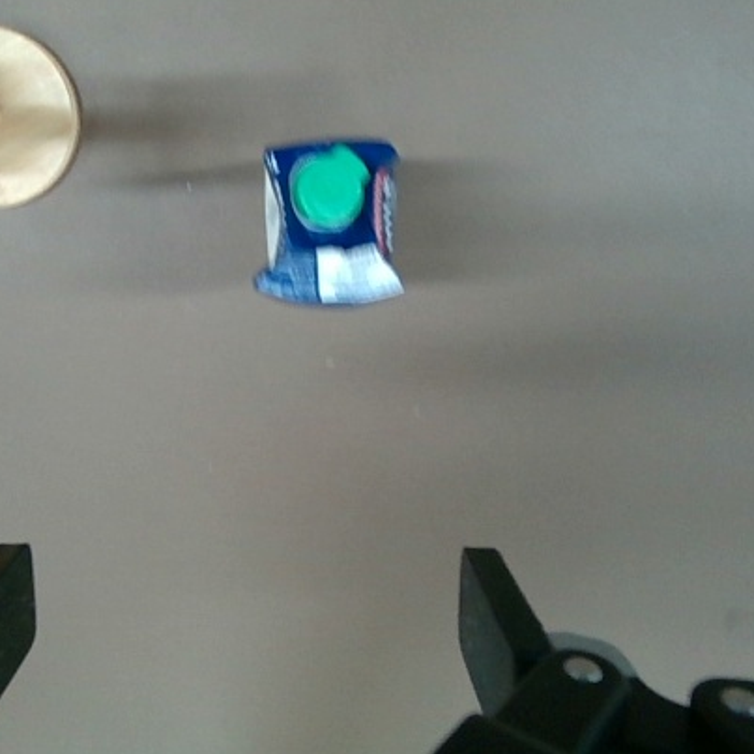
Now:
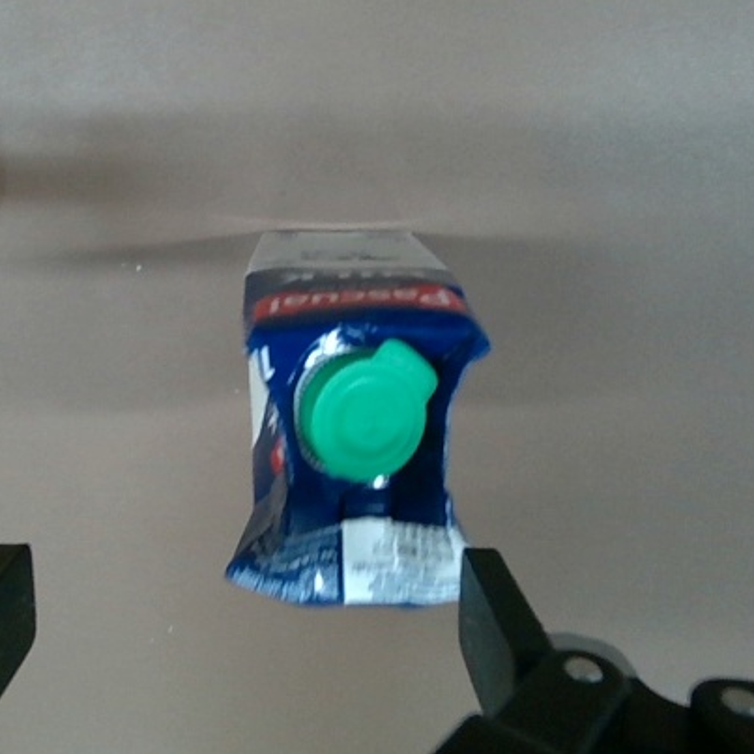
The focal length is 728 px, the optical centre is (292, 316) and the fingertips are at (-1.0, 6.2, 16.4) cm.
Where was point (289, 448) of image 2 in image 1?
[287, 212]
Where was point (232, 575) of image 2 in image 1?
[257, 284]
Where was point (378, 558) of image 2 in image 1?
[340, 278]
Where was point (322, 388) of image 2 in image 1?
[304, 175]
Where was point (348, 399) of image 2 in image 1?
[318, 181]
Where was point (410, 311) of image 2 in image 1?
[354, 140]
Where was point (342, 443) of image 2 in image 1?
[316, 207]
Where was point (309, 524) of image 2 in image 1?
[299, 254]
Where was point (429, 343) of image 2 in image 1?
[365, 154]
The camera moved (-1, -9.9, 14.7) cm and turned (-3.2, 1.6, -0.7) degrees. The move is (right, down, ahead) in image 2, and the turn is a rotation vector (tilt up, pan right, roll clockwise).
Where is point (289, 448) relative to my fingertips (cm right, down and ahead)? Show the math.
Same point in image 1: (287, 212)
Lens distortion: small
Corrected for the turn = (287, 212) rotated by (3.2, -1.6, 0.7) degrees = (268, 170)
Disparity in y = 170 - 448 = -278 px
Pixels from centre = 170 - 316 = -146 px
Depth = (focal length × move down - pixels from centre × move ahead) / disparity = (728 × (-9.9) - (-146) × 14.7) / (-278) = (-7207.2 - (-2146.2)) / (-278) = -5061 / (-278) = 18.2 cm
Right of the camera = (x - centre x) × depth / focal length = (289 - 292) × 18.2 / 728 = -0.1 cm
Down from the camera = (y - centre y) × depth / focal length = (448 - 316) × 18.2 / 728 = 3.3 cm
Offset = (right, down, depth) - fingertips = (-0.1, 3.3, 18.2) - (-1.0, 6.2, 16.4) = (0.9, -2.9, 1.8) cm
If I closed now, would that point be between the fingertips? no
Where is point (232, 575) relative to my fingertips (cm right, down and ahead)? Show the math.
Same point in image 1: (257, 284)
Lens distortion: small
Corrected for the turn = (257, 284) rotated by (3.2, -1.6, 0.7) degrees = (237, 242)
Disparity in y = 242 - 575 = -333 px
Pixels from centre = 242 - 316 = -74 px
Depth = (focal length × move down - pixels from centre × move ahead) / disparity = (728 × (-9.9) - (-74) × 14.7) / (-333) = (-7207.2 - (-1087.8)) / (-333) = -6119.4 / (-333) = 18.4 cm
Right of the camera = (x - centre x) × depth / focal length = (232 - 292) × 18.4 / 728 = -1.5 cm
Down from the camera = (y - centre y) × depth / focal length = (575 - 316) × 18.4 / 728 = 6.5 cm
Offset = (right, down, depth) - fingertips = (-1.5, 6.5, 18.4) - (-1.0, 6.2, 16.4) = (-0.5, 0.3, 2.0) cm
If I closed now, would that point be between the fingertips? no
